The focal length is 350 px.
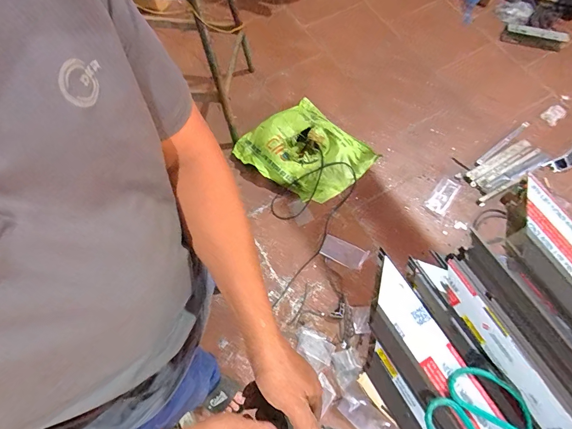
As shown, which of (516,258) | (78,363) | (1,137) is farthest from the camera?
(516,258)

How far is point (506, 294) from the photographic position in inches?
14.99

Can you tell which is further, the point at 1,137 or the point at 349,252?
the point at 349,252

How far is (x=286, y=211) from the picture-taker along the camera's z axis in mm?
1437

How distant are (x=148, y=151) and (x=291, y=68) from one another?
1.609 metres

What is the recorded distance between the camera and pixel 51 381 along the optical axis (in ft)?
0.816

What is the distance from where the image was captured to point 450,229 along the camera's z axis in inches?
56.29

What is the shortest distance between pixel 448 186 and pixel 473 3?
1080 millimetres

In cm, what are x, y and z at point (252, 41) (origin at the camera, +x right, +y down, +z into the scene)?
(-16.9, -88.6, 179.9)

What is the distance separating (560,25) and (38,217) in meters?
2.538

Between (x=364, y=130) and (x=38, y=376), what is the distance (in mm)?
1550

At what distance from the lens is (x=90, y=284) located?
258 millimetres

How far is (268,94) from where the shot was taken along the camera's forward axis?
1.695 meters

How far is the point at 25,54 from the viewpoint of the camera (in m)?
0.192

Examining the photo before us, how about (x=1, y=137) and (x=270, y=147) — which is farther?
(x=270, y=147)

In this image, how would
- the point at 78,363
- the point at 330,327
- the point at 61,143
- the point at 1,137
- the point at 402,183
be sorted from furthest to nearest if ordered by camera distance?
the point at 402,183
the point at 330,327
the point at 78,363
the point at 61,143
the point at 1,137

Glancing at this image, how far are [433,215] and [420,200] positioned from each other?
0.260ft

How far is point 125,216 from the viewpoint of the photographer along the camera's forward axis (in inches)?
11.48

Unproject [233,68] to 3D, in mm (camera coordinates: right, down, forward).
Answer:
(-219, -610, 1463)

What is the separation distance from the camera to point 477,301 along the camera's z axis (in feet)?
1.220

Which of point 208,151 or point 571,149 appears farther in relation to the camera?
point 571,149

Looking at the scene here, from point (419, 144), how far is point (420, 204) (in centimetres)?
30.0

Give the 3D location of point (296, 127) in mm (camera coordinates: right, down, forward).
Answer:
(43, -371, 1486)
